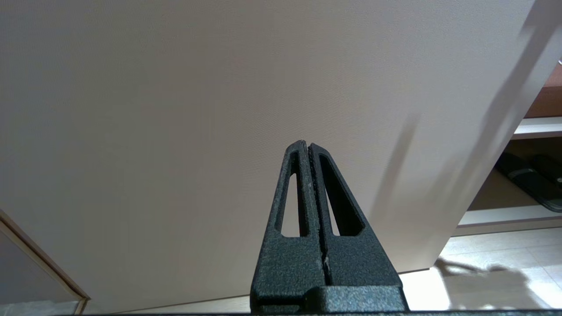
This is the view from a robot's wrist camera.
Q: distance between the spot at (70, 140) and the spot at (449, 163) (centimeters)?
67.8 cm.
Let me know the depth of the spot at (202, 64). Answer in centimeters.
38.5 cm.
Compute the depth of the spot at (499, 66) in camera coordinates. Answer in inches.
17.5 in.
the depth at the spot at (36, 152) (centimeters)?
44.1 cm.
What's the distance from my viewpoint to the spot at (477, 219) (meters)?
0.928 m.
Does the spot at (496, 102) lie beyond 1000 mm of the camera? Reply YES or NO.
NO.
